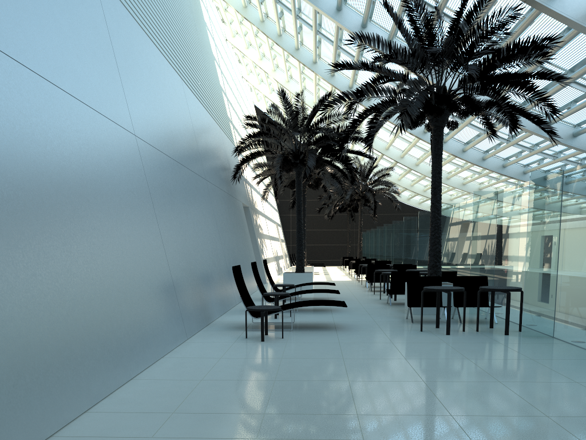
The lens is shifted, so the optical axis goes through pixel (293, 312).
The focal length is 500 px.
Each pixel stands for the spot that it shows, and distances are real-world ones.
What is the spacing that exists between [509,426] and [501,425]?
65 millimetres

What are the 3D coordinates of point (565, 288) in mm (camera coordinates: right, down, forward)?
(4215, -379, 7729)

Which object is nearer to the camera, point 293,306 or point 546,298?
point 546,298

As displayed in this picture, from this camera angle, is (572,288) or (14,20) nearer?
(14,20)

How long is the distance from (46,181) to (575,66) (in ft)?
44.5

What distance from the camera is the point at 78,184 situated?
212 inches

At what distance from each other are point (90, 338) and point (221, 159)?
12.3 meters

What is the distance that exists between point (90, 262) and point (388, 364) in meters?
3.69

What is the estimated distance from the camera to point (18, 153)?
4340mm

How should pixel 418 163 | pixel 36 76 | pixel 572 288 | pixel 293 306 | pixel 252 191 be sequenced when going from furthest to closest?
pixel 418 163 → pixel 252 191 → pixel 293 306 → pixel 572 288 → pixel 36 76

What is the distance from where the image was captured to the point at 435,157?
36.3 ft

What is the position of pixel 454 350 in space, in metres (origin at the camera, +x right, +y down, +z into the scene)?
(2.30, 0.54, 7.10)

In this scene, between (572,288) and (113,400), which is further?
(572,288)

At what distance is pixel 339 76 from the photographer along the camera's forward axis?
2195 centimetres

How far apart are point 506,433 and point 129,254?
4815mm

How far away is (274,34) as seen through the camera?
21855 mm

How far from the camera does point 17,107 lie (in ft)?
14.7

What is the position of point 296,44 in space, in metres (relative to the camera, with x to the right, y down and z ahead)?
(0.13, -11.48, 21.34)

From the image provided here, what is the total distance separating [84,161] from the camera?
224 inches

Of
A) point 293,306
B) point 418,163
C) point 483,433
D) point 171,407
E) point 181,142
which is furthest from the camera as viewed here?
point 418,163

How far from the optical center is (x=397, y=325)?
9518 mm

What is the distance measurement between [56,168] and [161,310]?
2.62 metres

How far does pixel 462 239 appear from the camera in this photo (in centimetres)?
1317
